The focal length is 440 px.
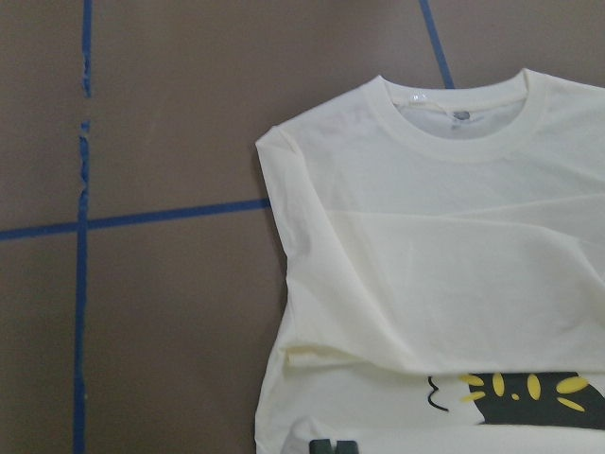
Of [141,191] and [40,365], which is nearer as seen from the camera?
[40,365]

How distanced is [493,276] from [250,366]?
0.240m

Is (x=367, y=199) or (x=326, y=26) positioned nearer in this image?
(x=367, y=199)

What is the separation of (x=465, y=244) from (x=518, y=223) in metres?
0.059

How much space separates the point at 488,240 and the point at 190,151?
0.313 metres

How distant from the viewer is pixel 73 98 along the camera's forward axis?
0.480m

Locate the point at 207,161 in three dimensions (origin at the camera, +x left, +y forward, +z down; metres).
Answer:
(0.099, 0.456, -0.071)

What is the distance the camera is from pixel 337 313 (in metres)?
0.396

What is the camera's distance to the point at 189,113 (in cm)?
47.5

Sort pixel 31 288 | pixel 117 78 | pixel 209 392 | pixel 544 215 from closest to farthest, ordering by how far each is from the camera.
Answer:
pixel 209 392, pixel 31 288, pixel 544 215, pixel 117 78

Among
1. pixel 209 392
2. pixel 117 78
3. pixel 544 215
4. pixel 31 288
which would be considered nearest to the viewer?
pixel 209 392

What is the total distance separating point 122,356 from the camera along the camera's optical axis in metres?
0.391

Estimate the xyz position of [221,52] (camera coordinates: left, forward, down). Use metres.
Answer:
(0.093, 0.502, -0.202)

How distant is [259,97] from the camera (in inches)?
18.98

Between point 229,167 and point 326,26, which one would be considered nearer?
point 229,167

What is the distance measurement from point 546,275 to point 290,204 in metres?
0.254

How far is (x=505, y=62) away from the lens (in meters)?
0.501

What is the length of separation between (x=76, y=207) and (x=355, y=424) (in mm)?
335

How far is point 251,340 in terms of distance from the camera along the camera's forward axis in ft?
1.298

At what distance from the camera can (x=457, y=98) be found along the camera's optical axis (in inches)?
19.00

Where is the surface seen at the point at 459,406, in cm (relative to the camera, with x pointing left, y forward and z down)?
(-13.4, 37.6, 15.1)

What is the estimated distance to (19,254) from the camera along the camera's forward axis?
42.1 centimetres

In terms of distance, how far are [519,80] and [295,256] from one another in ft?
1.062
